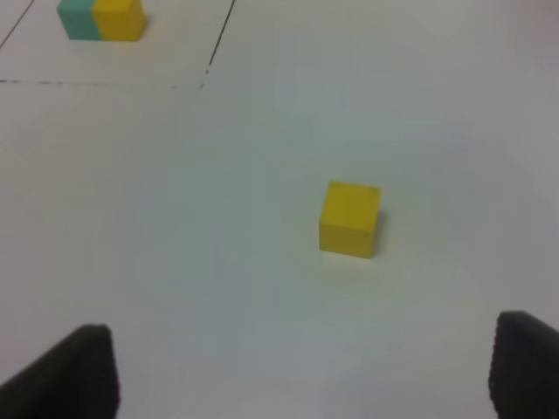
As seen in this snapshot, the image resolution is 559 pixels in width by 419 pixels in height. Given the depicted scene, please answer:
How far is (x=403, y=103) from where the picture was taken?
1.689ft

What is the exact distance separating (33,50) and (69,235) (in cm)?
27.4

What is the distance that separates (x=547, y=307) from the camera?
0.376 m

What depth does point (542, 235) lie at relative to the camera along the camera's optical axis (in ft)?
1.359

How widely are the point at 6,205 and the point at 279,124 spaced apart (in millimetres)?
249

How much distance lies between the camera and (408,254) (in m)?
0.408

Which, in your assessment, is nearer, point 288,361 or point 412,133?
point 288,361

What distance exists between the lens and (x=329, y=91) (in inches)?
20.89

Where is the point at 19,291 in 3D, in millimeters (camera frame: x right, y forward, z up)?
(-197, 404, -61)

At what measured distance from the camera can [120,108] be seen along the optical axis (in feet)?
1.734

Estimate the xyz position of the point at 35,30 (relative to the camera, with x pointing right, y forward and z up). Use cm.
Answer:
(-28.4, 62.0, 20.8)

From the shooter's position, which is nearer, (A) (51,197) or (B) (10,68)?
(A) (51,197)

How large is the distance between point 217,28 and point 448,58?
25.5 centimetres

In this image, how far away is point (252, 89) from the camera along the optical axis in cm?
53.8

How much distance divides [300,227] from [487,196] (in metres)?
0.157

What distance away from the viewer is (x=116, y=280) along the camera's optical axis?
15.99 inches

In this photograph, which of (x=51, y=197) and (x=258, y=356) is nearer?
(x=258, y=356)

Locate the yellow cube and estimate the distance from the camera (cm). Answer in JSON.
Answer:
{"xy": [349, 219], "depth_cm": 38.8}
